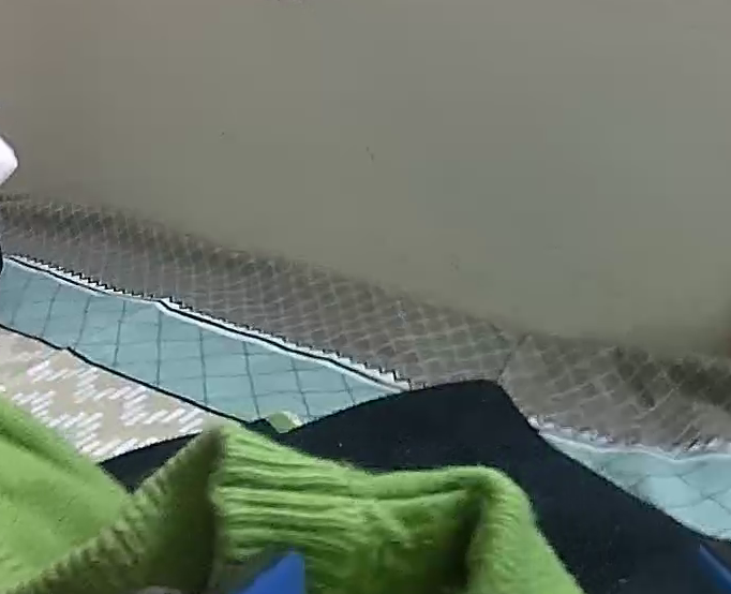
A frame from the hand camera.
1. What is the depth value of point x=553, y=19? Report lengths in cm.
It's about 47.4 cm away.
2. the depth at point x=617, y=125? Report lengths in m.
Roughly 0.474 m.
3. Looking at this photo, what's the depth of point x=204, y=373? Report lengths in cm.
Roughly 45.4 cm.
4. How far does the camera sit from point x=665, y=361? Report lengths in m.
I'd estimate 0.499 m.
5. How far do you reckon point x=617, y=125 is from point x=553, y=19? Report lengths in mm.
Straight line: 79 mm.
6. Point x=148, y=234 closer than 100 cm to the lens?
yes
